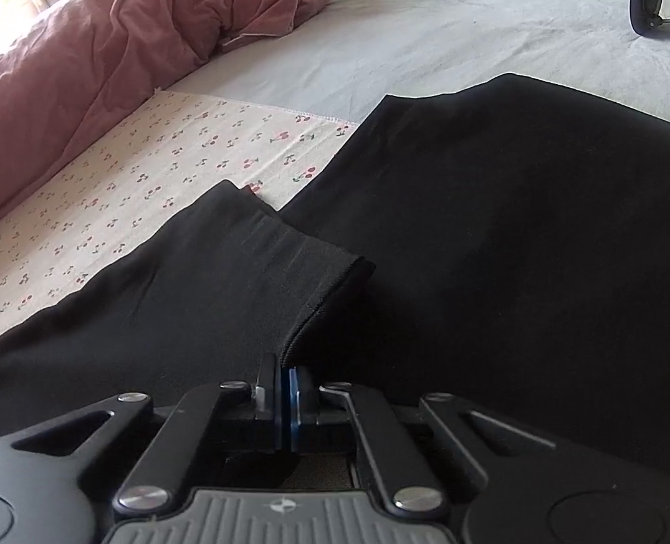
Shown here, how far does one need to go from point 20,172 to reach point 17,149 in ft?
0.107

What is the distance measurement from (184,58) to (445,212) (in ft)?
1.876

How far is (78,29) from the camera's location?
1.787 ft

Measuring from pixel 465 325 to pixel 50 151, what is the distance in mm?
603

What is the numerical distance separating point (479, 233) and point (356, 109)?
205mm

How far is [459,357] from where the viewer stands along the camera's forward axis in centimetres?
15.7

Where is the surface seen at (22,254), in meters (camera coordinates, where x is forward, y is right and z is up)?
(0.400, -0.321, 0.016)

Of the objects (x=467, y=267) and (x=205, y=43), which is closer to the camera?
(x=467, y=267)

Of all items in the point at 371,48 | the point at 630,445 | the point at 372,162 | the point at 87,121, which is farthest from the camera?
the point at 87,121

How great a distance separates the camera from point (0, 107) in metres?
0.479

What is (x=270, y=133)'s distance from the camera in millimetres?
381

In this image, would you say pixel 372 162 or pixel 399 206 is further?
pixel 372 162

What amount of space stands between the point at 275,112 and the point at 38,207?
13.08 inches

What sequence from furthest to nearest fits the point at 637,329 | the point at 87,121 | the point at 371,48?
the point at 87,121 > the point at 371,48 > the point at 637,329

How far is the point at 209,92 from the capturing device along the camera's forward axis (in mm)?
523

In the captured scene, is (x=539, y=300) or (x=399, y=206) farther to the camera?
(x=399, y=206)

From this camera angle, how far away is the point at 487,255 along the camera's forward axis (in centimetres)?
18.9

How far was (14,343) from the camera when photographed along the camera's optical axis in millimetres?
261

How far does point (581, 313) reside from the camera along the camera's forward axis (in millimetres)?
155

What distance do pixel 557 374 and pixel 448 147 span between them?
152 millimetres

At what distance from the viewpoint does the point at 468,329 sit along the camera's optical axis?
0.167 meters

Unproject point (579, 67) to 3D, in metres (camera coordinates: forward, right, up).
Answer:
(0.306, 0.199, 0.158)

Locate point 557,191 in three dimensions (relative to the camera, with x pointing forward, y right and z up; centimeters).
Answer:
(20.0, 10.6, 3.7)
